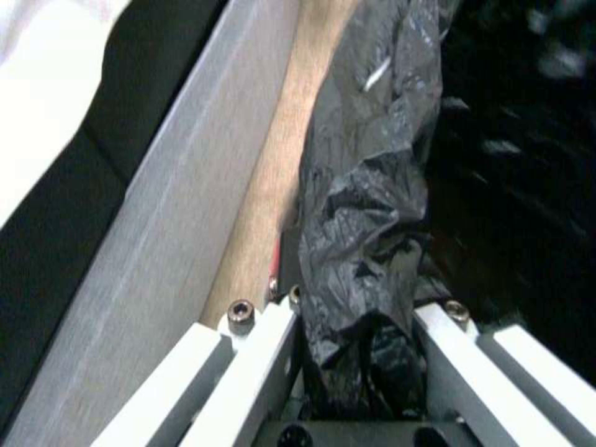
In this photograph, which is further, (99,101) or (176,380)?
(99,101)

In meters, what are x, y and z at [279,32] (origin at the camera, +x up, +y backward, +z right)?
(0.280, -0.597, -0.035)

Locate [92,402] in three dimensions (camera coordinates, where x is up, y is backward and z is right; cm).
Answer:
(-12.7, -28.3, -19.1)

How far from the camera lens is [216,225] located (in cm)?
45.6

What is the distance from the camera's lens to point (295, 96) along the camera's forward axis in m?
0.64

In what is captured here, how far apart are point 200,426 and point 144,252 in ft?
0.97

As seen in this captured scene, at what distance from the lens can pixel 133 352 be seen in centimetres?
32.5

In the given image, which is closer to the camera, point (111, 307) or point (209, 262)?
point (111, 307)

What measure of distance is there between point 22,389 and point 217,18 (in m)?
0.41

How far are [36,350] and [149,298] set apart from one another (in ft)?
0.34

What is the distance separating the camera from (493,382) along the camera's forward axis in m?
0.07

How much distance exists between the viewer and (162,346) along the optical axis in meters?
0.37

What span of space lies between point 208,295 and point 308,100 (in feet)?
1.17

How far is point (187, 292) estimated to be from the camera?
407 mm

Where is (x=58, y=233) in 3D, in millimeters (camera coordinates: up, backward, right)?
(-7, -260, -206)

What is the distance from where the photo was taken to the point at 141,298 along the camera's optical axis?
32.6cm

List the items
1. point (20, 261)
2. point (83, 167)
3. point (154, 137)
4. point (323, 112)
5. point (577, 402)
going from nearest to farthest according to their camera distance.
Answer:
point (577, 402)
point (323, 112)
point (20, 261)
point (83, 167)
point (154, 137)

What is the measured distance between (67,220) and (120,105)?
10.0 cm

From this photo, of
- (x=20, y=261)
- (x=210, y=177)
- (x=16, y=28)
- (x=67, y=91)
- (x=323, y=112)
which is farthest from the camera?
(x=210, y=177)

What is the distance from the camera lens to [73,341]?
0.27m

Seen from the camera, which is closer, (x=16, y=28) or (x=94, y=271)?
(x=16, y=28)

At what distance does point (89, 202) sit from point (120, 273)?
5.8cm

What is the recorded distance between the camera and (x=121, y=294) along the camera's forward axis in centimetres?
30.0
